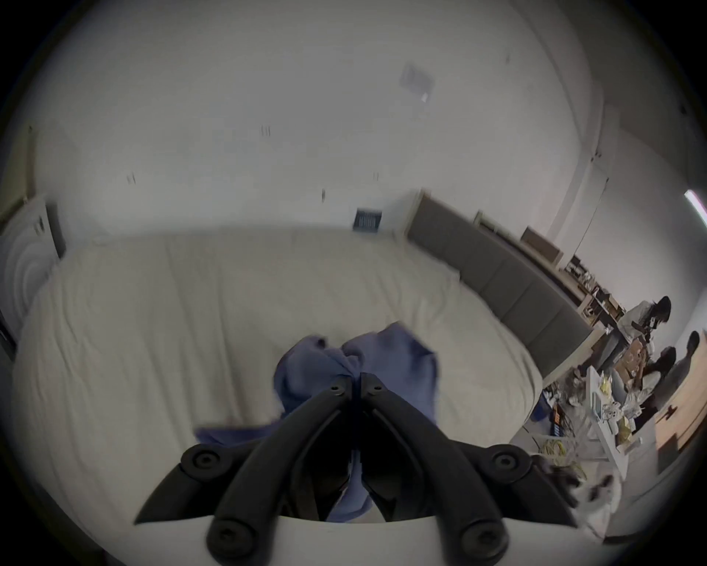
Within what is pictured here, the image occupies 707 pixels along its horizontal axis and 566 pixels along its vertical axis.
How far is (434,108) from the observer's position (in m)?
0.884

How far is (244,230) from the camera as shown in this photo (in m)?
0.829

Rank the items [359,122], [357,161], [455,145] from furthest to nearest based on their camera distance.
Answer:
[455,145] → [357,161] → [359,122]

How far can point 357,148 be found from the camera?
3.022 feet

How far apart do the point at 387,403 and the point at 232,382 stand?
0.408 m

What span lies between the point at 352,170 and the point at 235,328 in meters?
0.929

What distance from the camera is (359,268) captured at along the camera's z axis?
0.833 m

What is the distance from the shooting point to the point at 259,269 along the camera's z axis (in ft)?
2.131

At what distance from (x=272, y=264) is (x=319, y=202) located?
0.508 meters

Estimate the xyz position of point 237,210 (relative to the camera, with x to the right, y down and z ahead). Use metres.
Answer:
(-0.558, -0.349, 0.868)

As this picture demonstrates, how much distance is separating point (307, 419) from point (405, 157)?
1.296 metres

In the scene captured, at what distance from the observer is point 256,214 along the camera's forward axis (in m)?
0.928

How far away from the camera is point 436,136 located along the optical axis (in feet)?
3.346

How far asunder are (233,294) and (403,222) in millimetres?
1160

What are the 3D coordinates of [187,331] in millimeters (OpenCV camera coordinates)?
(-397, 113, 392)

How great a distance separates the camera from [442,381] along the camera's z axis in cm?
50.7

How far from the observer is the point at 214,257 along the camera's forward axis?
24.83 inches

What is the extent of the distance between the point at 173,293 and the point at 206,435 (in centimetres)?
40.7

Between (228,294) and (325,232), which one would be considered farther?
(325,232)

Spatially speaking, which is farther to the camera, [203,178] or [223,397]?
[203,178]

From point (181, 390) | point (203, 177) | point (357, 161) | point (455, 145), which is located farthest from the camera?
point (455, 145)

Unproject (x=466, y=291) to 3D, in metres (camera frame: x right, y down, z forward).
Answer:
(0.511, 0.034, 0.868)

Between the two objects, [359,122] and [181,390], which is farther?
[359,122]
